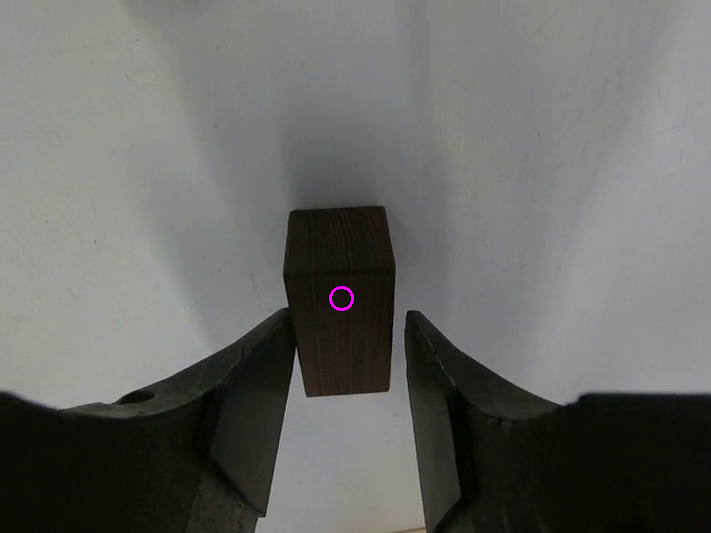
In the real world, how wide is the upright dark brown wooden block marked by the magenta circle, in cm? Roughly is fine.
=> roughly 3cm
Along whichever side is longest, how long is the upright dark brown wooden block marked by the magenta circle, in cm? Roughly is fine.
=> It comes to about 6cm.
